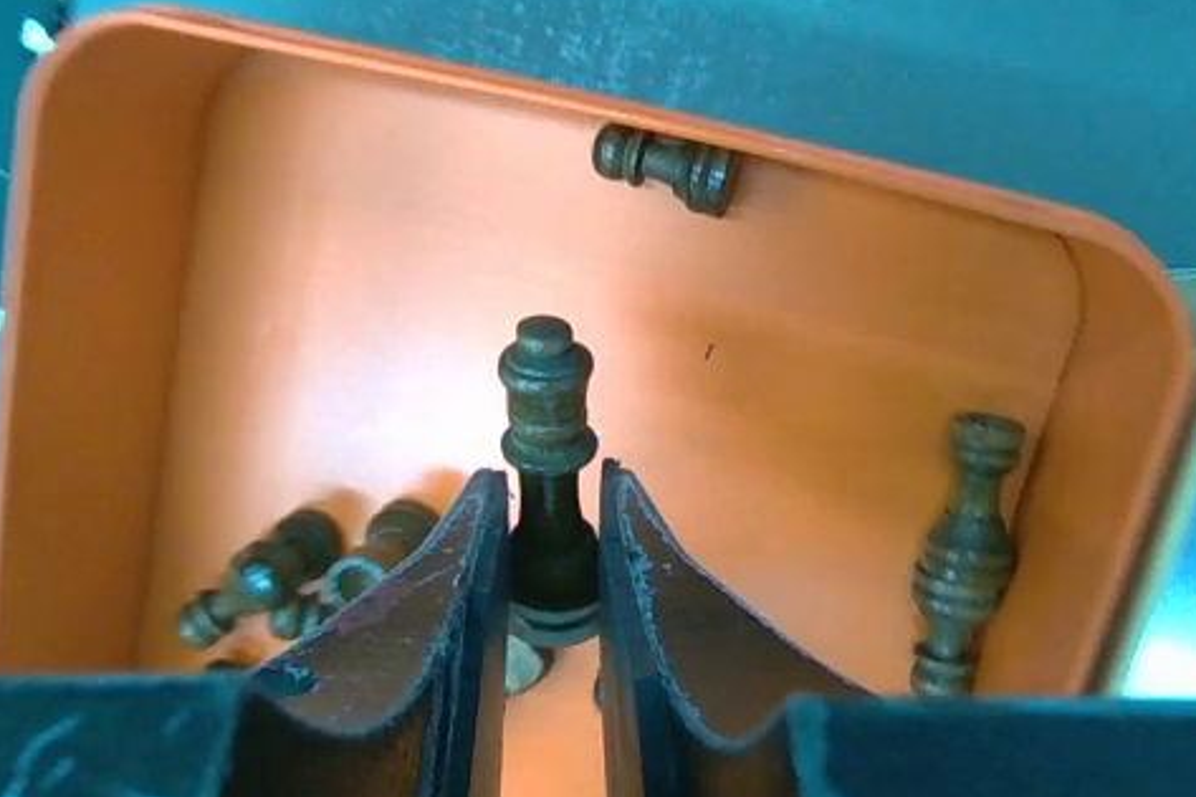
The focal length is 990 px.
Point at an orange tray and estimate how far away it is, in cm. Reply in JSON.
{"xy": [284, 244], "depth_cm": 21.5}
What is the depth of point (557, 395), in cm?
12.8
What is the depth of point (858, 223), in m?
0.192
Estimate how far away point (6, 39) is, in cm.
21.8
